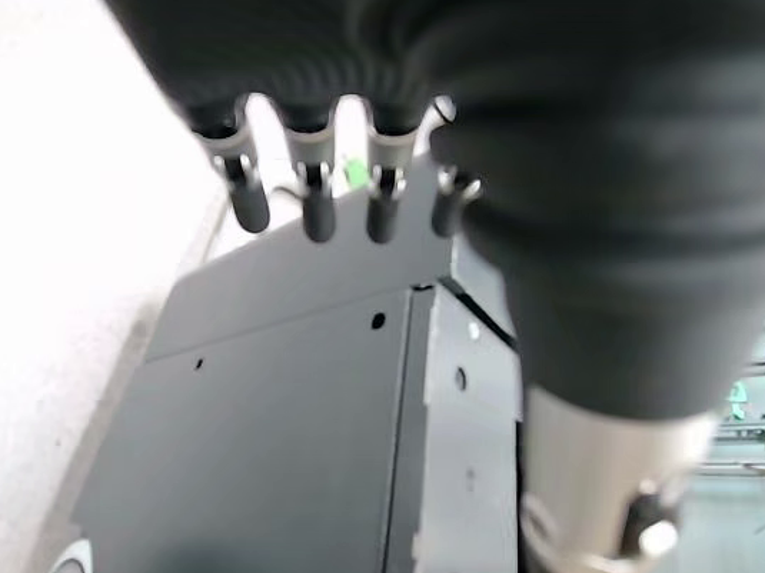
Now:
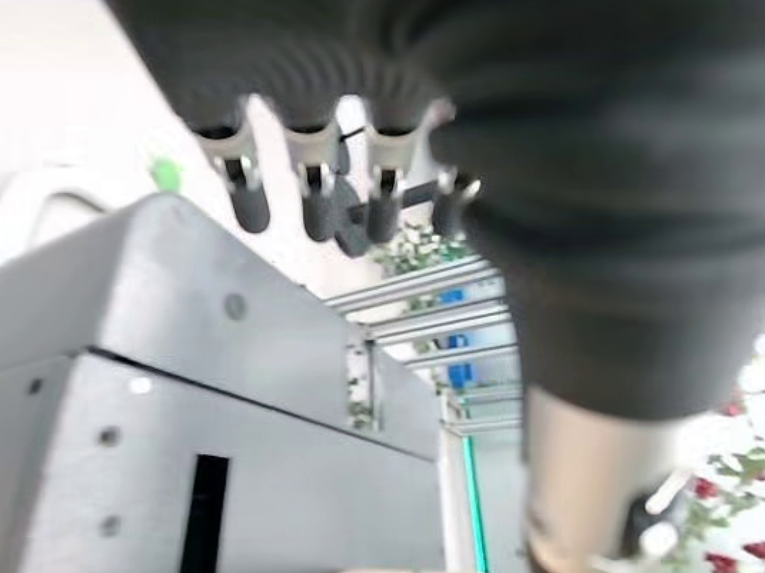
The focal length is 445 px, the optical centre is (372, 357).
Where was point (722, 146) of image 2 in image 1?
on the gripper
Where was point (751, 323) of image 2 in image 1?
on the gripper
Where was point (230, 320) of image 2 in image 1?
hidden
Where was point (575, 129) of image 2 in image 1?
on the gripper
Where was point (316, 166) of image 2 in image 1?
on the gripper
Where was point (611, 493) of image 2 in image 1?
on the gripper
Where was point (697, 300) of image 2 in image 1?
on the gripper
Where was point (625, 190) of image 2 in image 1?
on the gripper
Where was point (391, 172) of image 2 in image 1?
on the gripper
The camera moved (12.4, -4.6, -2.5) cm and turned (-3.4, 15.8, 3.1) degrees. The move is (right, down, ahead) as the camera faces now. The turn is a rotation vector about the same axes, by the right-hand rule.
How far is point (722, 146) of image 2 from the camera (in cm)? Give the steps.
In image 1: it moves with the camera, so can't triangulate
Depth ≈ 4.5 cm
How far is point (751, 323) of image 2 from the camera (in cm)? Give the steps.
In image 1: it moves with the camera, so can't triangulate
Depth ≈ 5.6 cm
